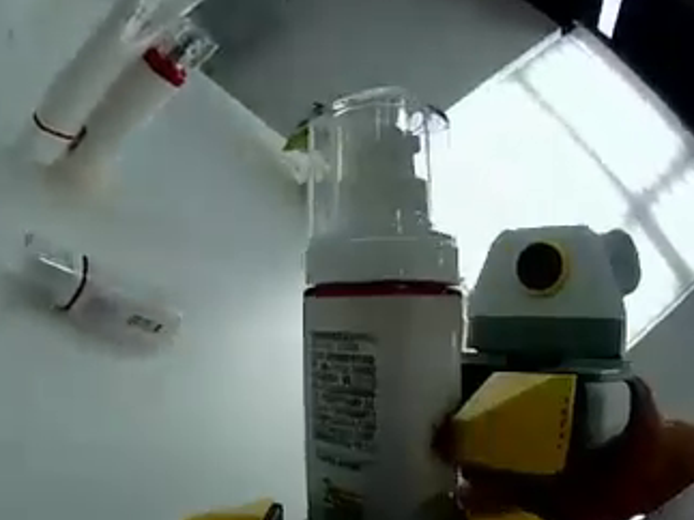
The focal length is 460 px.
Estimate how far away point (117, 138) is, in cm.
31.4
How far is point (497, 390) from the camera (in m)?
0.094
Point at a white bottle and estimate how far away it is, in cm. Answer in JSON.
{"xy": [383, 299], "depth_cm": 8.2}
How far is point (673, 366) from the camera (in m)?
2.217
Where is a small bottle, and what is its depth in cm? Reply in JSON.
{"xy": [59, 273], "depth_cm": 21.8}
